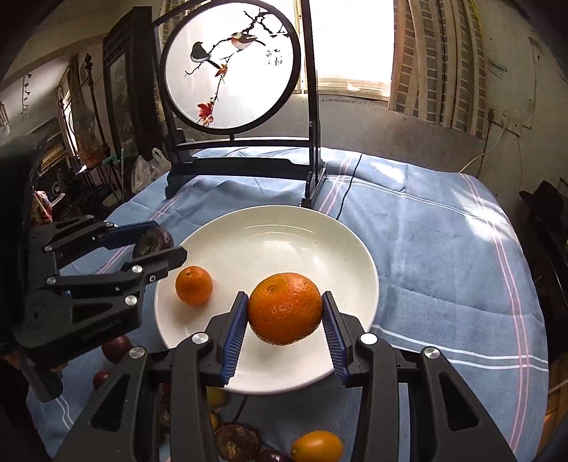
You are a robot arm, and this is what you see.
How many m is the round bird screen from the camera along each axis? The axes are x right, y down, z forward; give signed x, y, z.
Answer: (-0.095, -0.321, 0.291)
